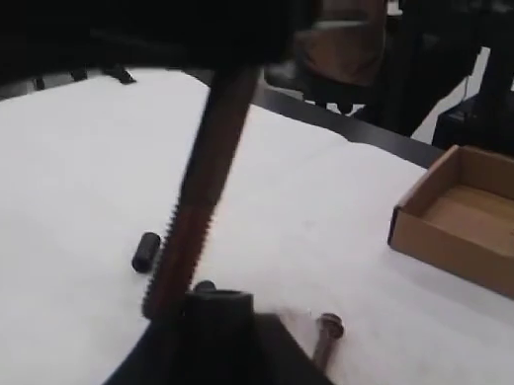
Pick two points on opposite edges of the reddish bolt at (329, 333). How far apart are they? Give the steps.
Physical size ≈ 3.7 cm
Edges: (326, 366), (331, 313)
Size in pixels = √((331 - 326)² + (366 - 313)²) = 53 px
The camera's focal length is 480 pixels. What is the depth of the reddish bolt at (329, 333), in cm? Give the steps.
Distance = focal length × physical size / size in pixels = 480 × 3.7 / 53 = 33.5 cm
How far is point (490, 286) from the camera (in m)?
0.382
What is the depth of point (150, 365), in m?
0.089
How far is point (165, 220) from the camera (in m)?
0.460
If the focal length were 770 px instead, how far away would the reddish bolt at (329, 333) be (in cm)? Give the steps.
Distance = focal length × physical size / size in pixels = 770 × 3.7 / 53 = 53.8 cm
